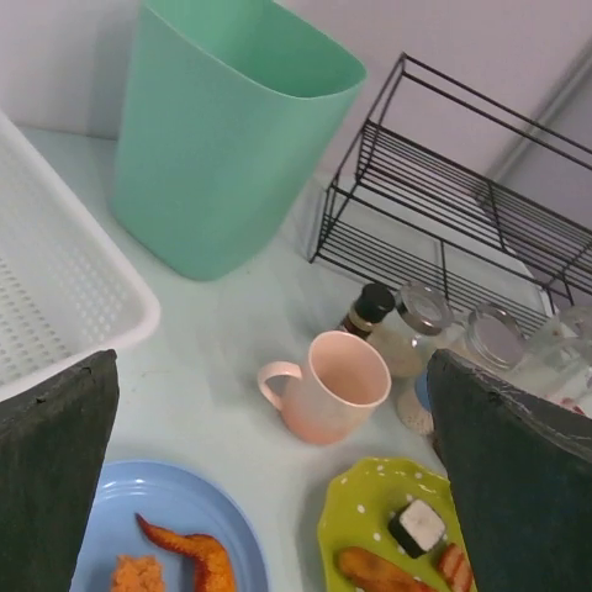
**Question:** Compared with the right side of the image, does the left side show more or less of the blue plate seen at column 152, row 487?
**Answer:** more

**Question:** Suppose the photo fades out column by column, beginning on the right. Is the blue plate seen at column 152, row 487 gone before the middle of the picture?
**Answer:** no

